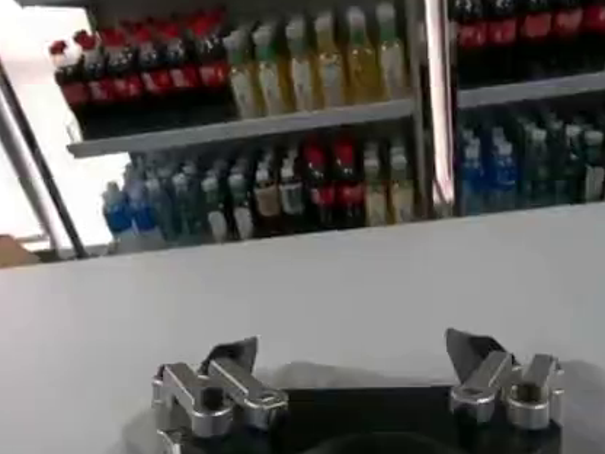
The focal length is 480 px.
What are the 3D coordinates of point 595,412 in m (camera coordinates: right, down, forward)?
(0.159, 0.101, 0.244)

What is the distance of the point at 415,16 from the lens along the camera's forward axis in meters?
0.992

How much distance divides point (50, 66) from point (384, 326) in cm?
195.9

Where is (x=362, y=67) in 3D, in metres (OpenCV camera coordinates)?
(0.144, -0.372, 1.133)

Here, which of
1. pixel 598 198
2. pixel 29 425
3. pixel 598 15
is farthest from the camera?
pixel 598 198

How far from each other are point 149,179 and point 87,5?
54.1 cm

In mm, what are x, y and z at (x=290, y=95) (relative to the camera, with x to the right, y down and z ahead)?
(-27, -319, 1191)

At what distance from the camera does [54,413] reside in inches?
12.82

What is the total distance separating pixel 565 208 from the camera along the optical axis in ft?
1.428

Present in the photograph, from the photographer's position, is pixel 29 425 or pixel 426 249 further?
pixel 426 249

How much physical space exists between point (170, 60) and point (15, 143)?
1.199 metres

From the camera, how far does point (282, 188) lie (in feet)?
4.157

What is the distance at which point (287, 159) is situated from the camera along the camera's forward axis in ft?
4.480

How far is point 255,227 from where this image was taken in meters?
1.337

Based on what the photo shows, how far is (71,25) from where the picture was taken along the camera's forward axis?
165.9 centimetres

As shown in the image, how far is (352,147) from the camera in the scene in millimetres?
1253

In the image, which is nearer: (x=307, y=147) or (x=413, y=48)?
(x=413, y=48)

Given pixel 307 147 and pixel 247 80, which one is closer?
pixel 247 80

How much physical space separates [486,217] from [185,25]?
38.77 inches

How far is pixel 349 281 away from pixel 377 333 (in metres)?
0.071

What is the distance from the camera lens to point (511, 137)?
1223mm

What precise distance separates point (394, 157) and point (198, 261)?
2.772 ft

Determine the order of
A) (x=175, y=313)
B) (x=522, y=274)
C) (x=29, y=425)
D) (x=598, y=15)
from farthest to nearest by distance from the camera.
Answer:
(x=598, y=15)
(x=175, y=313)
(x=522, y=274)
(x=29, y=425)
